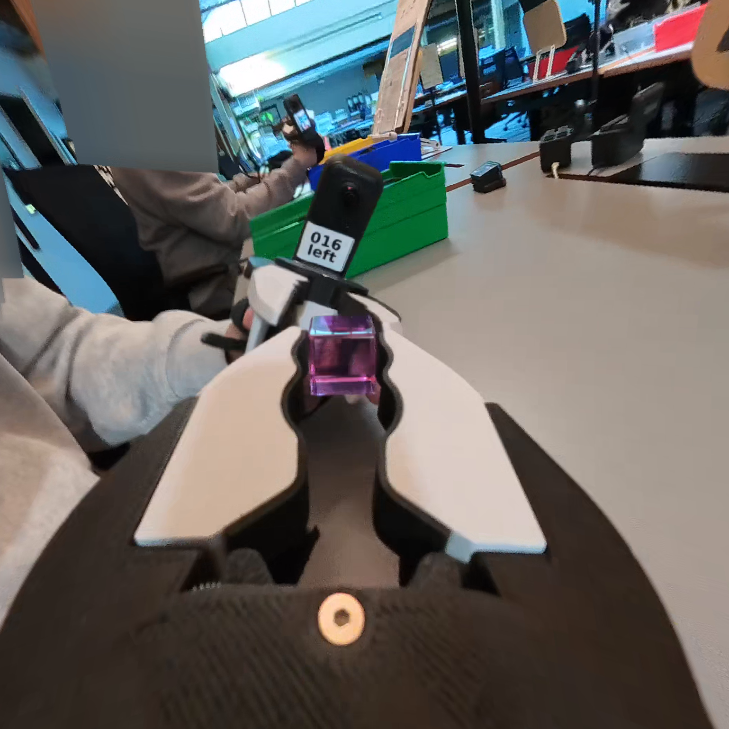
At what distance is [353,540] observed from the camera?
8.51 inches

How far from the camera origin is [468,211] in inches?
25.65

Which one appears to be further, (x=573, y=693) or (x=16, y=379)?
(x=16, y=379)

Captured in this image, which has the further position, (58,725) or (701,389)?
(701,389)

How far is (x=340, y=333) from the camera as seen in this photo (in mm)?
135

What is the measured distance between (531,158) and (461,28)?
978 millimetres

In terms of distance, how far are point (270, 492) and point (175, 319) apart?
0.34 m

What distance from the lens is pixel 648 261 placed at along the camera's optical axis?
0.36 metres

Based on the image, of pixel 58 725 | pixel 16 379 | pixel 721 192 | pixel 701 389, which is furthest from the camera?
pixel 721 192

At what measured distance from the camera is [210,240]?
1.09 metres

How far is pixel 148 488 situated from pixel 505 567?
6.4 cm

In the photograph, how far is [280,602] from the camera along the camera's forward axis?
52 millimetres

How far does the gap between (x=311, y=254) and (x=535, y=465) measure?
0.830 ft

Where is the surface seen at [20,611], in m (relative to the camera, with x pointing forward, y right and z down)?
(0.052, -0.049, 0.035)

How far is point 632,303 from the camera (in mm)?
316

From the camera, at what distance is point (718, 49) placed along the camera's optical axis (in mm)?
286

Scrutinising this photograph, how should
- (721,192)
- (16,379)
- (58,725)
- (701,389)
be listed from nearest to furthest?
(58,725) → (701,389) → (16,379) → (721,192)

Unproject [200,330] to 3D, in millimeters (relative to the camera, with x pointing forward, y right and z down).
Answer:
(341, -152, -31)

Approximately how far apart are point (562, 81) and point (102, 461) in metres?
2.69

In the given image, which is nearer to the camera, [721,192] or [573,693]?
[573,693]

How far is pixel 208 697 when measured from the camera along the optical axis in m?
0.04

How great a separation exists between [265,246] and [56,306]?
0.788 feet

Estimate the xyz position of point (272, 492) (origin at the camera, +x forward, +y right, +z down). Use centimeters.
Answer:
(7.1, -1.8, 2.4)
